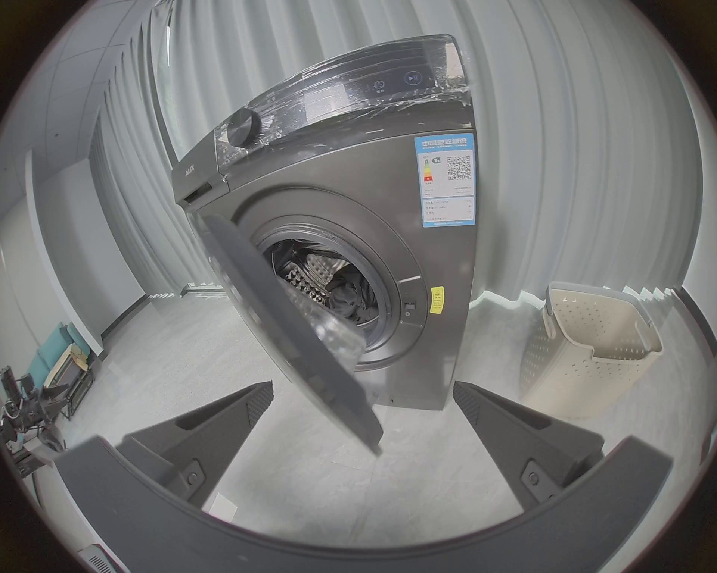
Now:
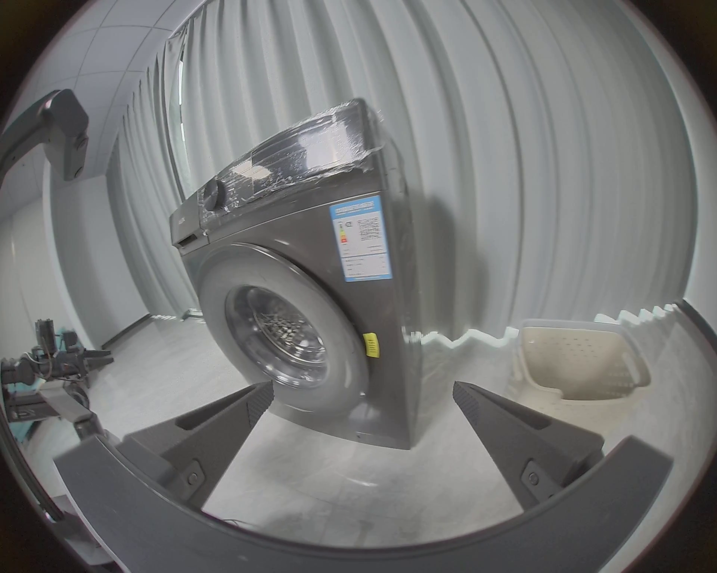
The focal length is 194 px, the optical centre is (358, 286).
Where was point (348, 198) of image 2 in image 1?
[439, 131]
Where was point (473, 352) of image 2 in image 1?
[490, 314]
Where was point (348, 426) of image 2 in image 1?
[381, 390]
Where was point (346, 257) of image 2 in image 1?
[428, 199]
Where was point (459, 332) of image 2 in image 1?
[476, 292]
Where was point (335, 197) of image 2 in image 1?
[421, 129]
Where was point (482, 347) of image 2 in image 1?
[497, 309]
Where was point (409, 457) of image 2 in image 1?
[441, 418]
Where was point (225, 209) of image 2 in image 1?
[260, 143]
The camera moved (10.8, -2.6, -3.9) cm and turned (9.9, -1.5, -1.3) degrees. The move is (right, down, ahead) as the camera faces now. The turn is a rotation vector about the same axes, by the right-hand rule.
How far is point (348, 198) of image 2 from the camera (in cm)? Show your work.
In image 1: (439, 131)
Lens distortion: too large to triangulate
Depth ≈ 23.2 cm
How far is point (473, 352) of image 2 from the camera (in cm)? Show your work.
In image 1: (490, 314)
Lens distortion: too large to triangulate
Depth ≈ 81.9 cm
